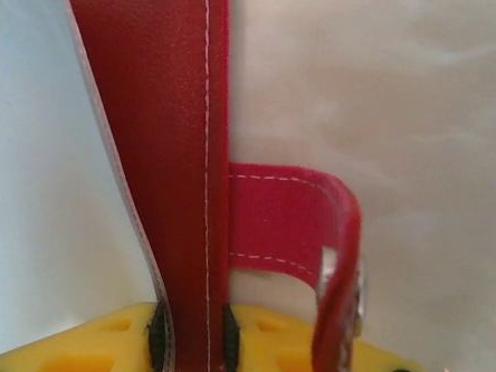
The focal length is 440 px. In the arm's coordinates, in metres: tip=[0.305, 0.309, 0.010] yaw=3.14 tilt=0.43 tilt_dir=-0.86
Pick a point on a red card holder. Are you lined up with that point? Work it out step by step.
Red card holder: pixel (149, 2)
Going straight down, the gripper lands at: (195, 323)
Offset right in the image: about -0.009 m
Offset up in the image: about 0.066 m
Image right, in the arm's axes = (cos(yaw), sin(yaw)) = (cos(3.14), sin(3.14)) = (-1.000, 0.002)
Image up, in the arm's axes = (-sin(yaw), cos(yaw)) = (-0.002, -1.000)
Move = offset right * image right + offset up * image up = -0.009 * (-1.000, 0.002) + 0.066 * (-0.002, -1.000) = (0.009, -0.066) m
Goal = tip + move = (0.305, 0.309) + (0.009, -0.066) = (0.314, 0.243) m
Length of the move = sqrt(0.009^2 + (-0.066)^2) = 0.067 m
Lined up (within 0.02 m)? 0.067 >= 0.02, so no
